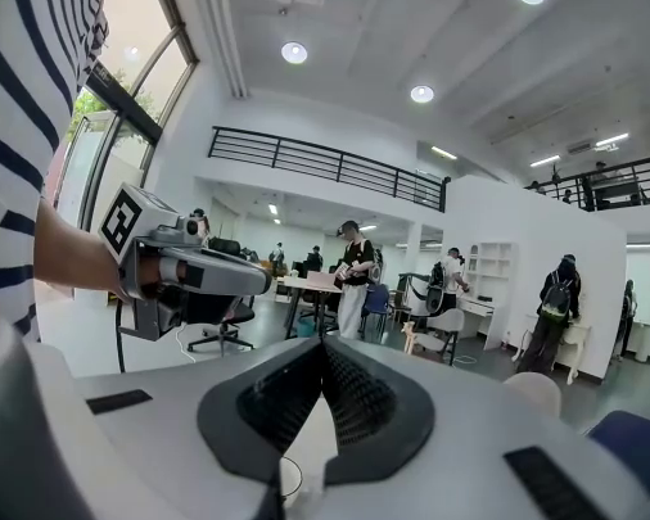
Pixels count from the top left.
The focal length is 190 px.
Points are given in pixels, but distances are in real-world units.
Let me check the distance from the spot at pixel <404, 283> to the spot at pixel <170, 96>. The distance separating the spot at pixel <404, 283> and the spot at pixel <170, 96> is roughly 599 cm.
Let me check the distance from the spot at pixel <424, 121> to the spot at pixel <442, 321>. The distance separating the spot at pixel <424, 121> and the spot at pixel <442, 321> is roughly 542 cm.
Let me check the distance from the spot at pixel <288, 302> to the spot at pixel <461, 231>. The distance separating the spot at pixel <288, 302> and the spot at pixel <461, 231> is roughly 436 cm.
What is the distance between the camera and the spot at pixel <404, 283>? The spot at pixel <404, 283> has a depth from the camera of 405 cm.
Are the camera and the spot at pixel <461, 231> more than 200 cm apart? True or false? True
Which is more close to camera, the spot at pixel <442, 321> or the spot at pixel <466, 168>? Between the spot at pixel <442, 321> and the spot at pixel <466, 168>, the one more in the foreground is the spot at pixel <442, 321>.
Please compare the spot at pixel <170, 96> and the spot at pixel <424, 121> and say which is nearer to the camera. Checking the spot at pixel <170, 96> against the spot at pixel <424, 121>, the one with less depth is the spot at pixel <170, 96>.
